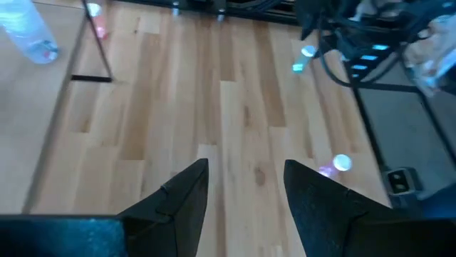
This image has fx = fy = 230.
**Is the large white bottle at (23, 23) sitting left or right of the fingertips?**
left

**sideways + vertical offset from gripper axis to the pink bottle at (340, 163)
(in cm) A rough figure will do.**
17cm to the right and 12cm down

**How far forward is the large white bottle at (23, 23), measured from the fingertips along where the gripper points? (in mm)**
~135mm

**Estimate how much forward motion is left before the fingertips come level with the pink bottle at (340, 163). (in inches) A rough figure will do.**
~9in

